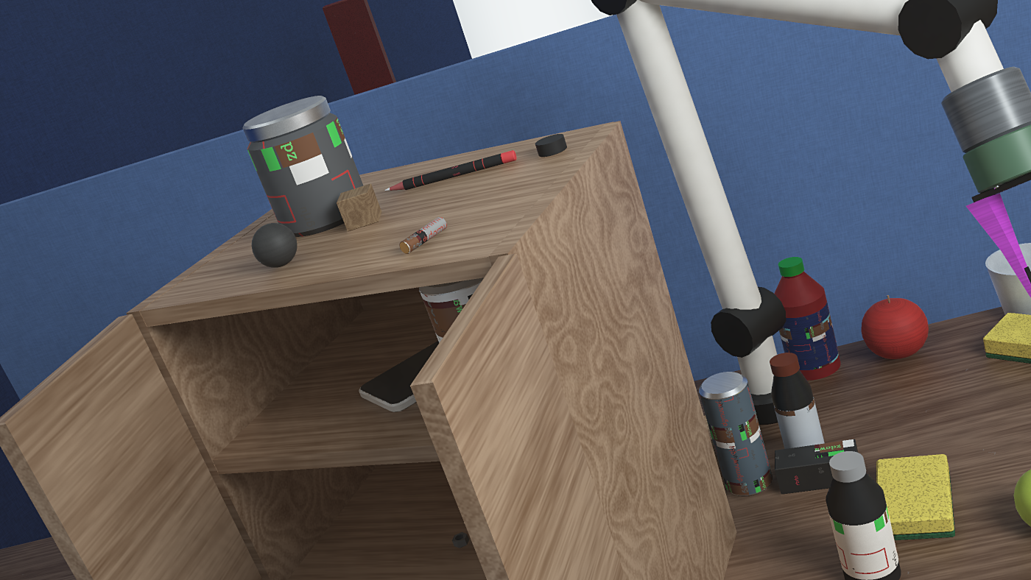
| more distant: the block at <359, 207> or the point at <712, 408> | The point at <712, 408>. |
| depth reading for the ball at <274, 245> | 84.3 cm. |
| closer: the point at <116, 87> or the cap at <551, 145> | The cap at <551, 145>. |
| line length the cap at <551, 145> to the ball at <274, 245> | 25.1 cm. |
